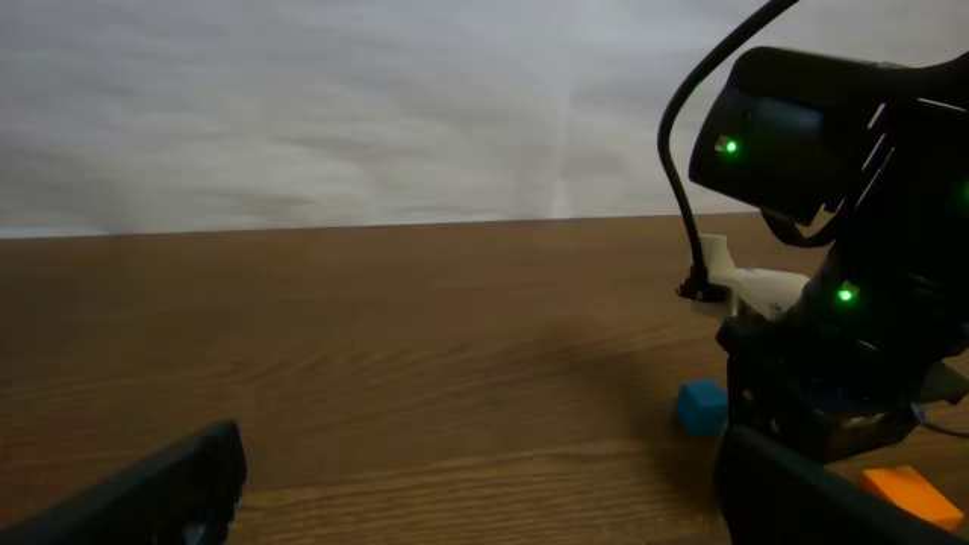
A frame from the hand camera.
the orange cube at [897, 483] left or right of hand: right
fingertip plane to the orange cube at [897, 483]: 4.1 inches
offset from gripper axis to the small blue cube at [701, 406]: right 5.7 inches, then down 6.2 inches
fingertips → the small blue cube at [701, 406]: 11.4 inches
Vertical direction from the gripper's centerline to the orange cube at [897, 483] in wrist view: down
